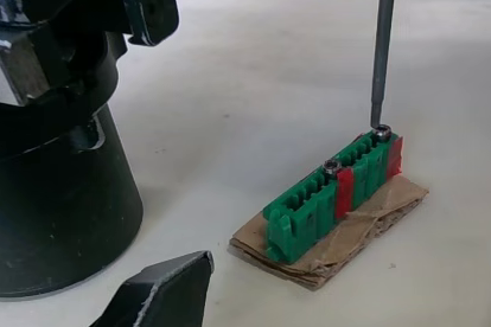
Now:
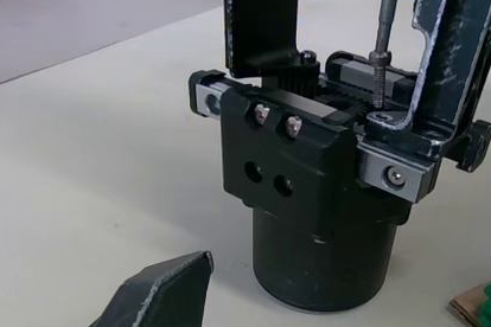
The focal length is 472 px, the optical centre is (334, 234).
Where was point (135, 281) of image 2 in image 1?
on the gripper
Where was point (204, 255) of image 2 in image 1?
on the gripper
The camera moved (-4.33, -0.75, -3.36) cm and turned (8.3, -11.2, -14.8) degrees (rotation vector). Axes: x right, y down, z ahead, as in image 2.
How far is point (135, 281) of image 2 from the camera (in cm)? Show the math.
Match in image 1: it moves with the camera, so can't triangulate
Depth by eye: about 7.8 cm
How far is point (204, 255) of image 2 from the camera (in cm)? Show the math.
Match in image 1: it moves with the camera, so can't triangulate
Depth by eye: about 9.9 cm
